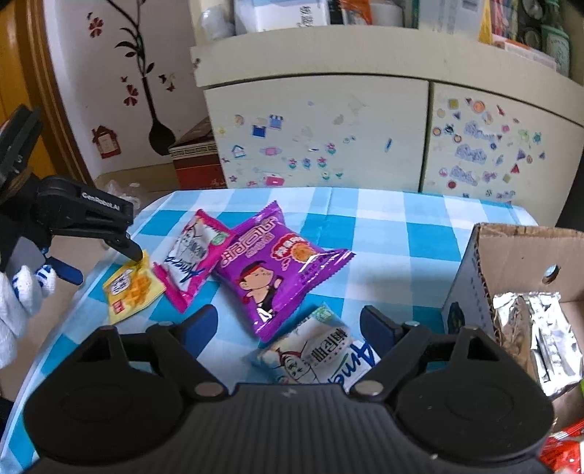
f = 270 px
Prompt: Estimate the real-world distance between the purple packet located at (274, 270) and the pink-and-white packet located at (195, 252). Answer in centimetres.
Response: 8.2cm

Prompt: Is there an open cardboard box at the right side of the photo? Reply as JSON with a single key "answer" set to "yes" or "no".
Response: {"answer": "yes"}

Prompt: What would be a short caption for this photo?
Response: Robot gripper above colourful packets on a checked tablecloth

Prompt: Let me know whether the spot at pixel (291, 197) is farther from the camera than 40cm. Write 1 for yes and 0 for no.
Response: 0

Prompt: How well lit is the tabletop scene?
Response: The tabletop is evenly and brightly lit, with its contents clearly visible.

